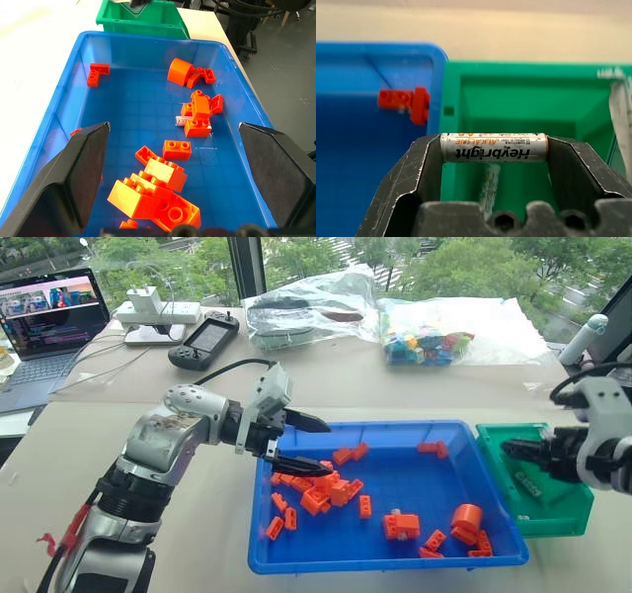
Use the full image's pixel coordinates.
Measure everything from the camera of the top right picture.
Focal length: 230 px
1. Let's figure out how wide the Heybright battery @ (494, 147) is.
12 millimeters
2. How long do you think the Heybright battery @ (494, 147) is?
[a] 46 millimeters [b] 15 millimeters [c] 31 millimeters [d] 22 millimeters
a
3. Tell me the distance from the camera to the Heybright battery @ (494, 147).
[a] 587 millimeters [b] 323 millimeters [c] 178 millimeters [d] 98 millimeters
d
